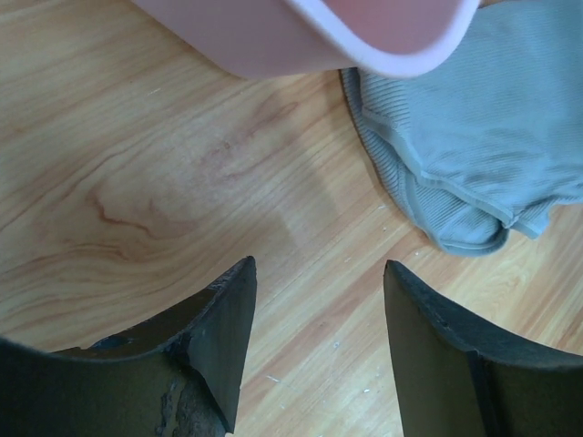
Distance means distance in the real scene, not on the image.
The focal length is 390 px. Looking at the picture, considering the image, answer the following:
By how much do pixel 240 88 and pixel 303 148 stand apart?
0.037 m

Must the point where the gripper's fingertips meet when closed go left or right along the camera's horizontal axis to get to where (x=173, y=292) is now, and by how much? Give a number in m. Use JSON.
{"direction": "left", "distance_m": 0.057}

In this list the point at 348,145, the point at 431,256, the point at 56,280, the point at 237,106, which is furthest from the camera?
the point at 431,256

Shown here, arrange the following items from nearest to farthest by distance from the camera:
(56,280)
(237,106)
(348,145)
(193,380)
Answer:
(193,380), (56,280), (237,106), (348,145)

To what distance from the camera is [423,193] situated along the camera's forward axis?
0.685 ft

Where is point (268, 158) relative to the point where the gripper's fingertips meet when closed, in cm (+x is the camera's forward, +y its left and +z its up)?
(2.0, 2.0, 4.4)

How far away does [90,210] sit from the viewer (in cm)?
14.0

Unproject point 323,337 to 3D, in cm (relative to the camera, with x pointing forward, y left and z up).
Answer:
(19.7, -1.7, -6.0)

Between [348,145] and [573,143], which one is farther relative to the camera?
[573,143]

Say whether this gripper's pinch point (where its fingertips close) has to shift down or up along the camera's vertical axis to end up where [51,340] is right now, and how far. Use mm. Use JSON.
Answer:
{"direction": "down", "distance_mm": 23}

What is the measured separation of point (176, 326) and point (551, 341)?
0.352 meters

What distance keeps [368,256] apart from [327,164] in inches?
2.16

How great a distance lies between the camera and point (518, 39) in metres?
0.204

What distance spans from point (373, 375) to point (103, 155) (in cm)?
17.5

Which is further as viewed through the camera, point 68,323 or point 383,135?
point 383,135

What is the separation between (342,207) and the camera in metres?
0.191

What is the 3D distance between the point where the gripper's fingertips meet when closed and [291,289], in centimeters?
3.9

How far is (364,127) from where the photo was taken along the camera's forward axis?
179 mm

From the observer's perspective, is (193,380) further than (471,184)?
No

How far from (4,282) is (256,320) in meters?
0.092

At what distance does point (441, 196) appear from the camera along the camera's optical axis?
0.720 feet

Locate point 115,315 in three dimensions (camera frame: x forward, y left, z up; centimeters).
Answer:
(14.9, 6.4, -3.6)

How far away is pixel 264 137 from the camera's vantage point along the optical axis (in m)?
0.166

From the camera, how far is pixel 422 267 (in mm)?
225

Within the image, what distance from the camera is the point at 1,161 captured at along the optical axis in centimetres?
12.6

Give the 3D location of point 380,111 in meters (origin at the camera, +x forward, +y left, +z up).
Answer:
(0.162, -0.037, 0.045)

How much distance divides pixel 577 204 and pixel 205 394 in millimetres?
344
